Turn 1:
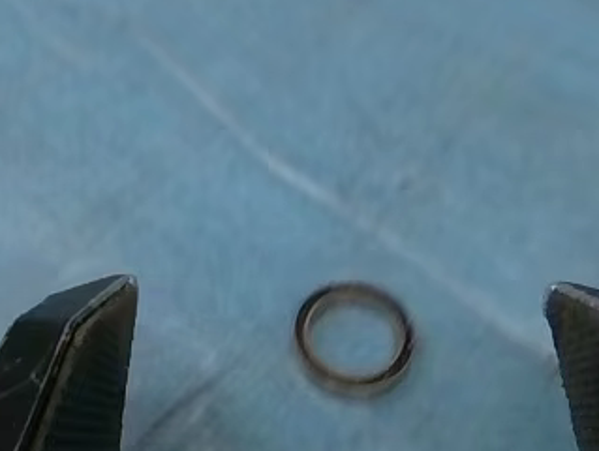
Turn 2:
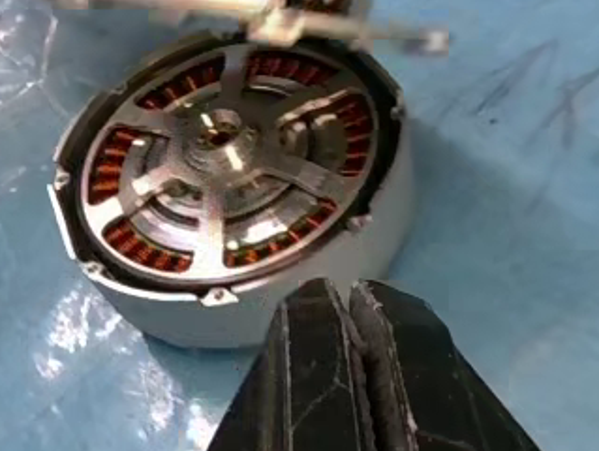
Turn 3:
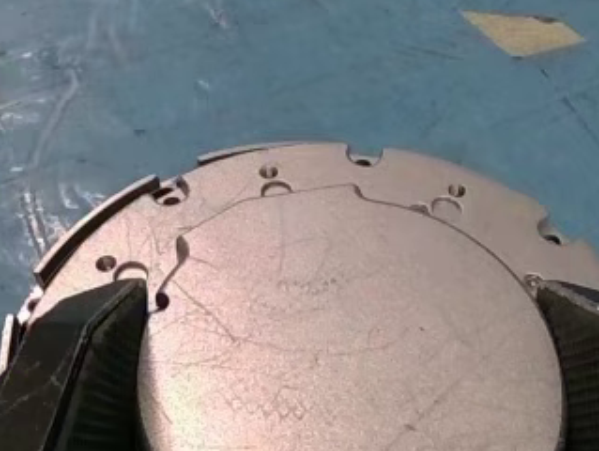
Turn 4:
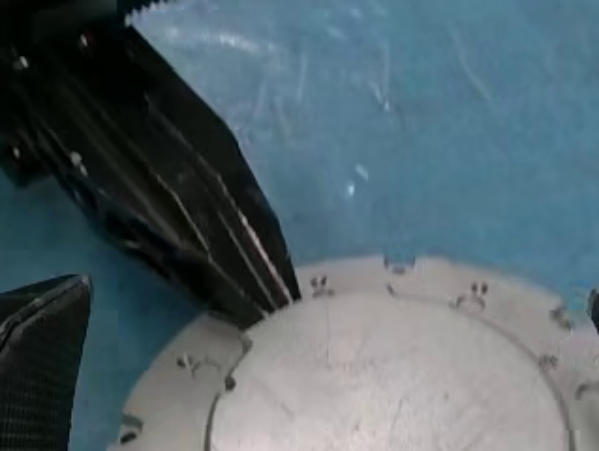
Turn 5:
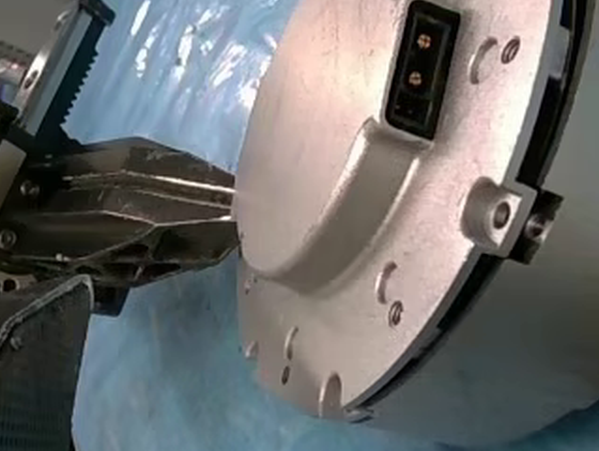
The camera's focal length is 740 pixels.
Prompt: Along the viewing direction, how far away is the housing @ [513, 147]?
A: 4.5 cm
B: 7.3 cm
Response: B

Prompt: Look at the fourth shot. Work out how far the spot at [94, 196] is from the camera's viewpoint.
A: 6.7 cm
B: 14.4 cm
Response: B

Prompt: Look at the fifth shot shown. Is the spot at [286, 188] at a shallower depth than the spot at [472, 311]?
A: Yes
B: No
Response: B

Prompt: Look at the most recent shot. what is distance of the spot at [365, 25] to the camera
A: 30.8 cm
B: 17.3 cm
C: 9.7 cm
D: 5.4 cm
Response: C

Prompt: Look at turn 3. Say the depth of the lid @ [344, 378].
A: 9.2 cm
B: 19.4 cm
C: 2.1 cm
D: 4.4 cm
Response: A

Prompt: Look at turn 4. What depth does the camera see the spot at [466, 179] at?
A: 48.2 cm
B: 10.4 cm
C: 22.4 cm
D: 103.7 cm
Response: C

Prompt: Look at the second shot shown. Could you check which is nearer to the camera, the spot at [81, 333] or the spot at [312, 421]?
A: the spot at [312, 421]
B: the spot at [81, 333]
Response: A

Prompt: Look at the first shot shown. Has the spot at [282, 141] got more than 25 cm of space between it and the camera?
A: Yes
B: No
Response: B

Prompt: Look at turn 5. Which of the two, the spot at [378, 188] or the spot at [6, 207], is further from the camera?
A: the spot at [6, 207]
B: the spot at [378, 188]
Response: A

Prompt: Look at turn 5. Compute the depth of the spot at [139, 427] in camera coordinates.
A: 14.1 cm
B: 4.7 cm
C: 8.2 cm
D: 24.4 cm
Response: D

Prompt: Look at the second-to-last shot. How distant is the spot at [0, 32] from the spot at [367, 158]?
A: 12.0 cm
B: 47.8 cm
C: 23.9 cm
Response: A

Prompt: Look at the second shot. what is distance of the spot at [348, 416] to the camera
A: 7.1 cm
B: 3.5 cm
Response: A

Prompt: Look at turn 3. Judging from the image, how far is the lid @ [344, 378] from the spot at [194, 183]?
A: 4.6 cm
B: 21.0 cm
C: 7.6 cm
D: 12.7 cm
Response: A

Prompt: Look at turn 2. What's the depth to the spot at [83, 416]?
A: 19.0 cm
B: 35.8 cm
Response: A

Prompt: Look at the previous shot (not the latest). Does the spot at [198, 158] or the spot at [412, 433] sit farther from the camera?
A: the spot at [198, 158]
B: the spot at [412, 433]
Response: A

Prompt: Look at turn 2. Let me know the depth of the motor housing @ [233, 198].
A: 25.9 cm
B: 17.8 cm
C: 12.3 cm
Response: B

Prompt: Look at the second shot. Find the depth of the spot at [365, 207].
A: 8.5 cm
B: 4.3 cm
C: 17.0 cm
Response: C

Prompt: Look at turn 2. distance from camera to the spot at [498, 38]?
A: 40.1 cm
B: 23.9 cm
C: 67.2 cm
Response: B

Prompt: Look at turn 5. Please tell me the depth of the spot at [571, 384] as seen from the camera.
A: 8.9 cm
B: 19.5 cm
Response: A

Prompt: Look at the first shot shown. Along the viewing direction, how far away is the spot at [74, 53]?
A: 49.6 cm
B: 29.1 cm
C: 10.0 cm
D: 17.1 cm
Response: D

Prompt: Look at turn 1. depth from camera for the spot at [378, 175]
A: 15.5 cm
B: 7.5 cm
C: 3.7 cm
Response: A

